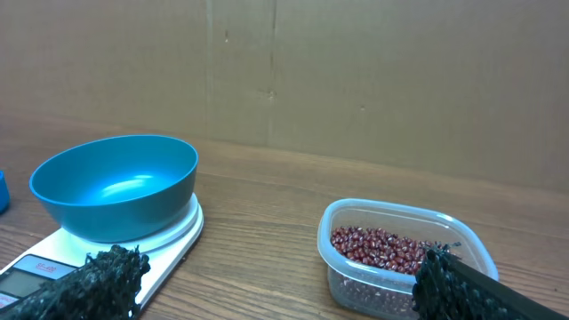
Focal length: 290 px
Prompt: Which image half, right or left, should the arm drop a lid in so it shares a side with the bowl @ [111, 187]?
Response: left

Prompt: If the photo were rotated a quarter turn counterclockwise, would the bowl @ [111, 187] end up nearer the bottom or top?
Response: bottom

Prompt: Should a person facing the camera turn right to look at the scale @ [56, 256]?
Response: yes

